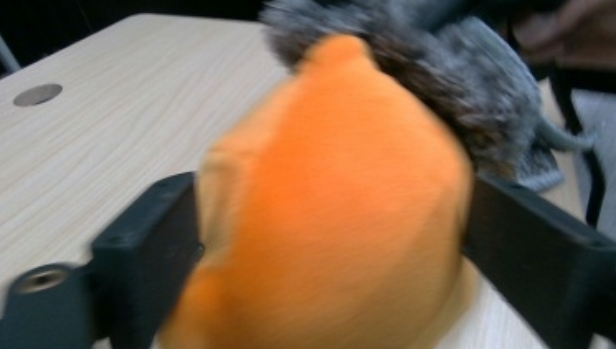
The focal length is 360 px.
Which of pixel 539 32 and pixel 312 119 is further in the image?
pixel 539 32

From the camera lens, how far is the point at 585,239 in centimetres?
6.2

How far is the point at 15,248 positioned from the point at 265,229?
0.23 metres

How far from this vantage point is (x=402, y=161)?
107mm

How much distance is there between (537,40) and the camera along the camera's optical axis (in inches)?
5.62

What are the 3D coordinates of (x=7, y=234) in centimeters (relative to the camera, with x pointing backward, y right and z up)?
(-24.2, -20.8, -4.1)

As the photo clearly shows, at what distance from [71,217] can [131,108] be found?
0.468 ft

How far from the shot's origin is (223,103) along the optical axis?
35.2 centimetres

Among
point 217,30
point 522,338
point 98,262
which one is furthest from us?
point 217,30

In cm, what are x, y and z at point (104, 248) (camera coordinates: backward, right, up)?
(-6.0, -3.4, -1.3)

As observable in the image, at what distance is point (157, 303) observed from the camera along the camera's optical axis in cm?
6.9

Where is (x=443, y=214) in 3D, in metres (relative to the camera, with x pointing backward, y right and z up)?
(-0.093, 0.035, -0.010)

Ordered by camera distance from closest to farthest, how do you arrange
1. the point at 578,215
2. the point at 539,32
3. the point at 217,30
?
1. the point at 539,32
2. the point at 578,215
3. the point at 217,30

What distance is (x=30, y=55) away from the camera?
1.66 m

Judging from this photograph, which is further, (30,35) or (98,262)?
(30,35)

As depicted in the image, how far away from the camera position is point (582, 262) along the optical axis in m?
0.06

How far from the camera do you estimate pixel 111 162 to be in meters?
0.29

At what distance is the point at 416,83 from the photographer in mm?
118

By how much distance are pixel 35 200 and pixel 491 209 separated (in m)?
0.31

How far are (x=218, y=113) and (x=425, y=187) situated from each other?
0.27 m

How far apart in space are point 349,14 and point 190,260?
0.09m

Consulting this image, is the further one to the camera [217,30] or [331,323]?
[217,30]

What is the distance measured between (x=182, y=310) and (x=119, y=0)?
4.667 feet
